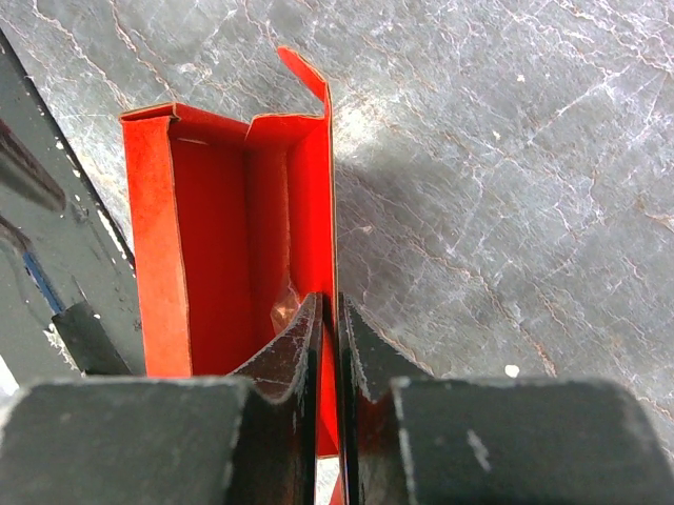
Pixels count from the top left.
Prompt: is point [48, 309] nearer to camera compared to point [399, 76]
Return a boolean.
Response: False

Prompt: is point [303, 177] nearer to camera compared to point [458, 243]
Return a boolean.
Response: True

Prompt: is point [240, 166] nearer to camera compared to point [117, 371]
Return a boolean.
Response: True

